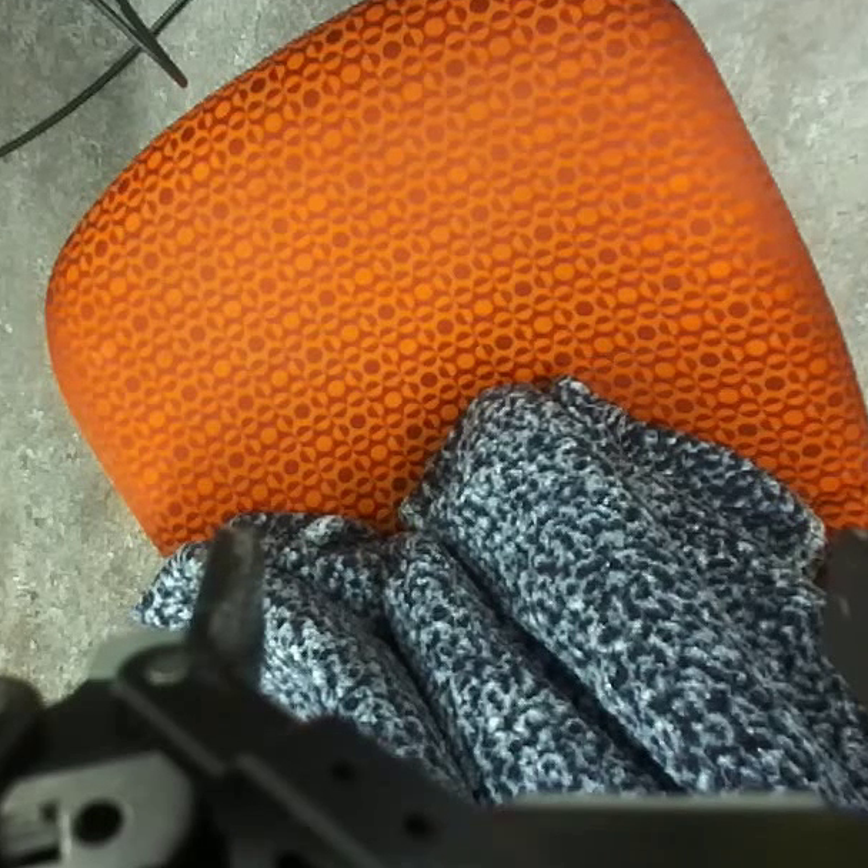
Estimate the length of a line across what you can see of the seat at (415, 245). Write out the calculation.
Physical size ≈ 51.6 cm
Edge pixels: (62, 253), (798, 238)
Size in pixels = sqrt((798 - 62)^2 + (253 - 238)^2) = 736 px
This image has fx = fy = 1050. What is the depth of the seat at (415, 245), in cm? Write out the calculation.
Depth = focal length * physical size / size in pixels = 1050 * 51.6 / 736 = 73.6 cm
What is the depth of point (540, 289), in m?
0.71
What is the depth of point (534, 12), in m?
0.66
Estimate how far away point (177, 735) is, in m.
0.10
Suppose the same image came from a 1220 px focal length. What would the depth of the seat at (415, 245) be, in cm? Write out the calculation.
Depth = focal length * physical size / size in pixels = 1220 * 51.6 / 736 = 85.5 cm
